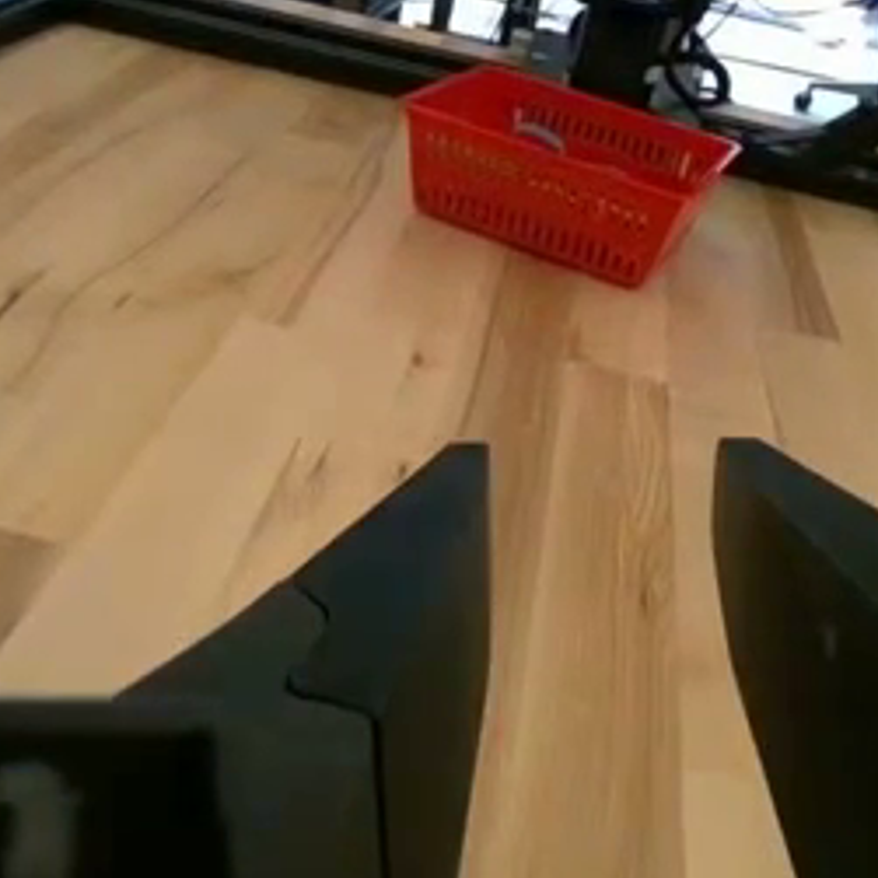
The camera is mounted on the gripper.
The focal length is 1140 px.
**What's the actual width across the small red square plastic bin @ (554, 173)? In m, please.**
~0.147 m

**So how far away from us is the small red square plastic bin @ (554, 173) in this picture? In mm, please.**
~534 mm

